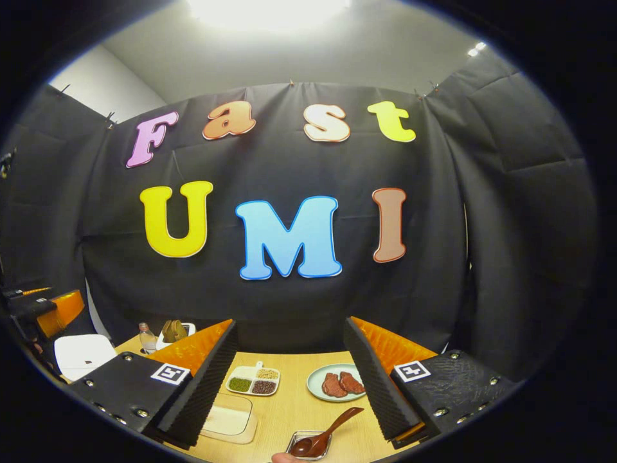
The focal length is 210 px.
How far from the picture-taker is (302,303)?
0.698 m

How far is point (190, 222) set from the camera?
693 mm

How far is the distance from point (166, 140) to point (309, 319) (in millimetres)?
1076

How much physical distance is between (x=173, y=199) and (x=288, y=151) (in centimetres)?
51.2

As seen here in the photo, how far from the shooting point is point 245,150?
0.746m

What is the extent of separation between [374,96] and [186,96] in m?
1.547

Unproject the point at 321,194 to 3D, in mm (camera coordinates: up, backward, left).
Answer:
(152, -744, -47)

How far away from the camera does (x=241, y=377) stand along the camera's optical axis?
1.560ft

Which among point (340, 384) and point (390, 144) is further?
point (390, 144)

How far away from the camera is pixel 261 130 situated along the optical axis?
2.501ft

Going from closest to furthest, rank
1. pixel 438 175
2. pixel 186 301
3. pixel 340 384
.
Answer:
pixel 340 384
pixel 186 301
pixel 438 175

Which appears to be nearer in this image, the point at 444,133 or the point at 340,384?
the point at 340,384

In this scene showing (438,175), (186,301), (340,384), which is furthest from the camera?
(438,175)

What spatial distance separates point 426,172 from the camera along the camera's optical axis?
78.4cm

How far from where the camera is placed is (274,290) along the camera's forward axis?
2.285 feet

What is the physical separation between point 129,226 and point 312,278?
0.814m

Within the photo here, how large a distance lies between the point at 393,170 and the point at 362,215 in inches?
10.66

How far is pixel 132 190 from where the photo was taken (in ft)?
2.150

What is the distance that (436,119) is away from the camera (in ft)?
2.621

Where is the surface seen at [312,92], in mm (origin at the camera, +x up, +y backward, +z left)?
(795, -827, -38)

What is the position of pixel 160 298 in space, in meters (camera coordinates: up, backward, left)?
(-0.312, -0.655, 0.599)

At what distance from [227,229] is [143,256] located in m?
0.417

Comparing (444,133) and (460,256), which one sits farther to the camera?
(444,133)
